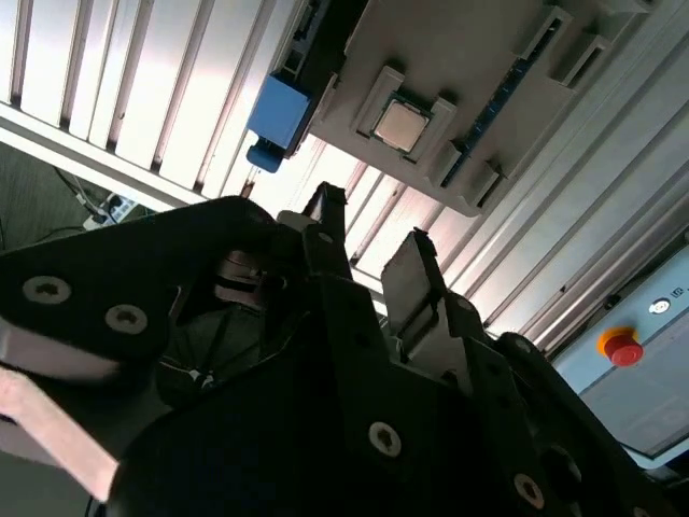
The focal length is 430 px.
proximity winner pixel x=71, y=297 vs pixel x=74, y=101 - Pixel x=71, y=297.
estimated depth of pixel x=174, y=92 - 13.6 inches.
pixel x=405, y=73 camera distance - 12.6 inches.
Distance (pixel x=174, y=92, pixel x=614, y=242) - 16.2 inches.
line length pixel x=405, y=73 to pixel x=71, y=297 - 12.0 inches.
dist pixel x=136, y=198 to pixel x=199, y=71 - 5.3 inches.
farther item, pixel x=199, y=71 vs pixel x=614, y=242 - Pixel x=614, y=242.
